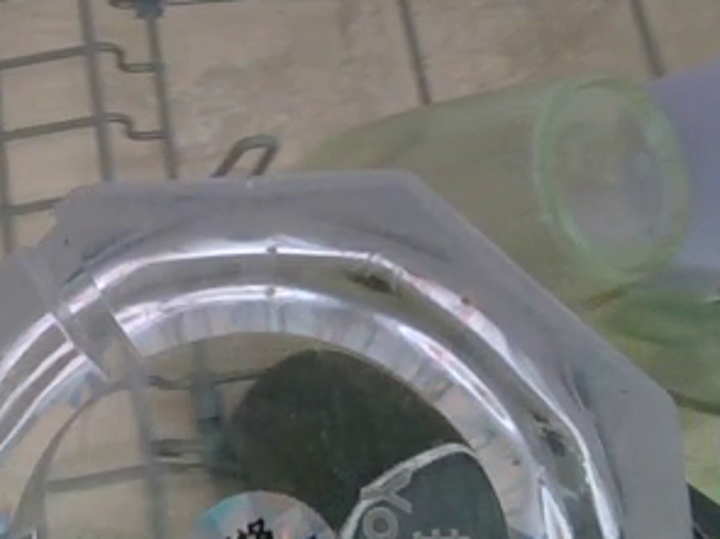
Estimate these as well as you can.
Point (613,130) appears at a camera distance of 26.6cm.
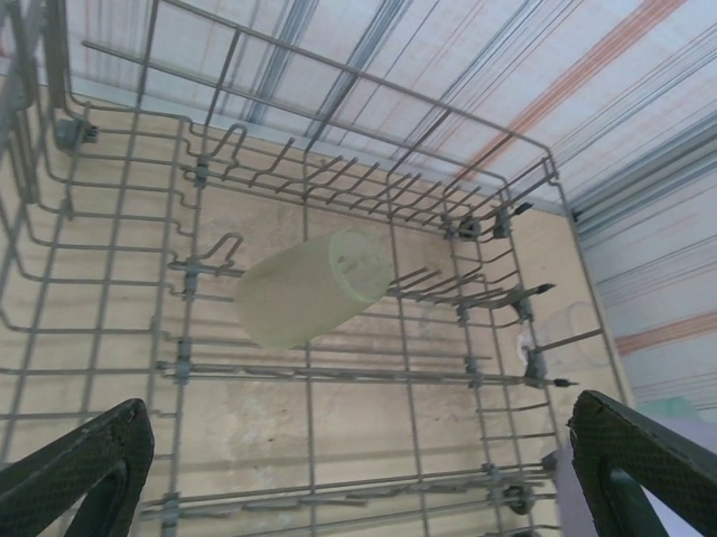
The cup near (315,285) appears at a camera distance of 30.7cm.
